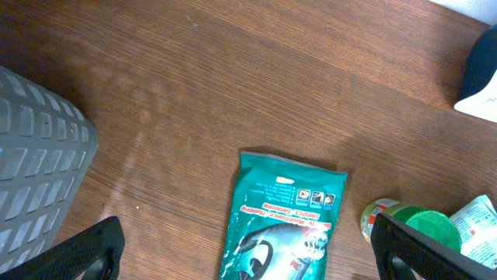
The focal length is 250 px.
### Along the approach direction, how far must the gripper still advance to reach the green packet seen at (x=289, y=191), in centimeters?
approximately 18.2 centimeters

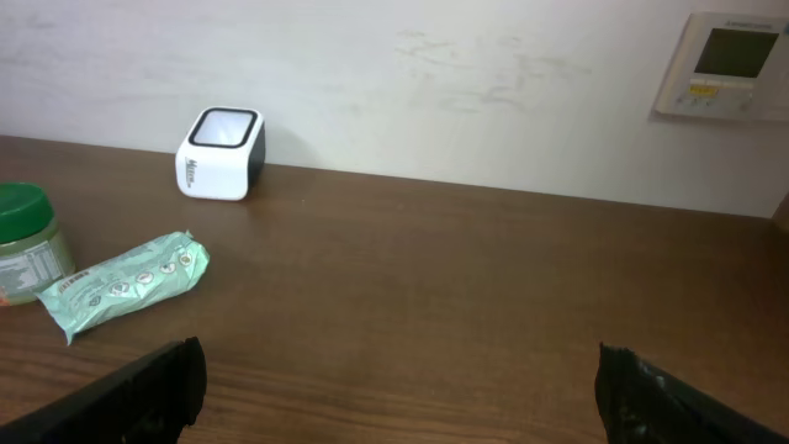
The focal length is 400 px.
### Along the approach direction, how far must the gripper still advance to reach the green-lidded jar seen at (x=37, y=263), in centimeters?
approximately 20.4 centimeters

